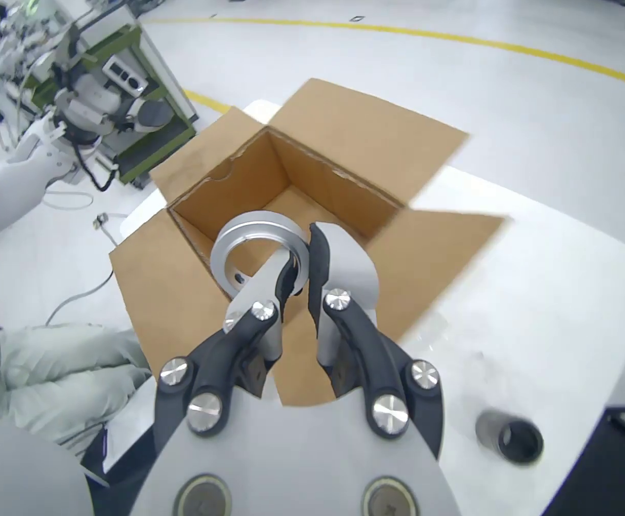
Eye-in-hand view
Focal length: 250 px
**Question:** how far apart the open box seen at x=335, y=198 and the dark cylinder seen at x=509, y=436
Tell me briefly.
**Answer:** Around 39.8 centimetres.

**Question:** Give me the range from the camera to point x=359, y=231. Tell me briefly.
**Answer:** Roughly 47.0 centimetres.

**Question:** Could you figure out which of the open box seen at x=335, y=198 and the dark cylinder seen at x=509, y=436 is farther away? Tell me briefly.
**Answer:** The more distant is the open box.

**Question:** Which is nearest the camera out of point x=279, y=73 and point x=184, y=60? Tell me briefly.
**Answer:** point x=279, y=73

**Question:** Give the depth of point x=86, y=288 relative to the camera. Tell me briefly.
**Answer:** Point x=86, y=288 sits about 140.5 centimetres away.

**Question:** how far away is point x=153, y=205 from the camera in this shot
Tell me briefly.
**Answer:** The camera is 66.3 centimetres from point x=153, y=205.

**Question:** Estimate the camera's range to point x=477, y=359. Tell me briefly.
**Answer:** 34.6 centimetres or so.

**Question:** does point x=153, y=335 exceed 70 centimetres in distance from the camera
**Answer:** no

